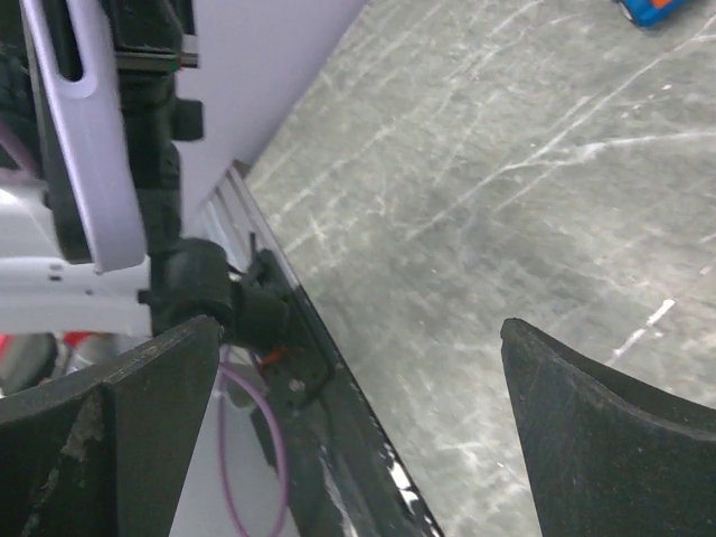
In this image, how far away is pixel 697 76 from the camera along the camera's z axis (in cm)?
30.2

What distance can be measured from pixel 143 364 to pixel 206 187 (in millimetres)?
651

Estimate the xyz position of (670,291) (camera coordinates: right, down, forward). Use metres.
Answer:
(0.185, 0.014, 0.278)

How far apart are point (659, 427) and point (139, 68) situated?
198 mm

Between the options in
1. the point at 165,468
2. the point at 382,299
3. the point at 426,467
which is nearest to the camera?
the point at 165,468

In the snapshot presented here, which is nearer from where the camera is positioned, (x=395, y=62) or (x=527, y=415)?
(x=527, y=415)

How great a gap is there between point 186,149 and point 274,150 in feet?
0.41

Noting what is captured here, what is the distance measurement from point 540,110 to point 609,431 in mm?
351

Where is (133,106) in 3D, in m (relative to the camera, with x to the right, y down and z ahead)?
(-0.111, -0.080, 0.243)

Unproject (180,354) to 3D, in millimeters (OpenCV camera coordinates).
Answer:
(-44, 21, 123)

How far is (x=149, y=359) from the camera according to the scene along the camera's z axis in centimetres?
10.8

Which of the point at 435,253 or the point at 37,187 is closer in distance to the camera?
the point at 37,187

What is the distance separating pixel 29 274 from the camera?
0.37 m

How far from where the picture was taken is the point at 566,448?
0.317ft

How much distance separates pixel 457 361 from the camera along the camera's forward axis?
0.36 metres

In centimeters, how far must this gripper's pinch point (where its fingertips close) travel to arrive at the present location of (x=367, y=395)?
27.8

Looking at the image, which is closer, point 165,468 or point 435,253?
point 165,468

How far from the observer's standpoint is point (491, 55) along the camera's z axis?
43.0 cm

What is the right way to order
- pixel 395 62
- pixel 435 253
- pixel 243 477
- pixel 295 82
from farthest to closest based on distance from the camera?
pixel 295 82 → pixel 395 62 → pixel 243 477 → pixel 435 253

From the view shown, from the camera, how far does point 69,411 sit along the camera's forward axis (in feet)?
0.27

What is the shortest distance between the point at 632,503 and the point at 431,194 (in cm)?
37.4

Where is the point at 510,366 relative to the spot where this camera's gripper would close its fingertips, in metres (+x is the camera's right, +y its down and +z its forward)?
(0.044, 0.010, -0.010)

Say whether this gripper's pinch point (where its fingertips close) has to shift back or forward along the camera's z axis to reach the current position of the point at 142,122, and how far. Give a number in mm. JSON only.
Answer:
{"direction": "forward", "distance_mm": 108}

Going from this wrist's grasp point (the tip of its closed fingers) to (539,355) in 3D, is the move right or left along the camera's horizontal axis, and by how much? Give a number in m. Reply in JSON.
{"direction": "right", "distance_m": 0.043}

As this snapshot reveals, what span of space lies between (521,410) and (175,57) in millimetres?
170

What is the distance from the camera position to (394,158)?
0.48 m

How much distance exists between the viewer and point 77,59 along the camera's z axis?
0.11 metres
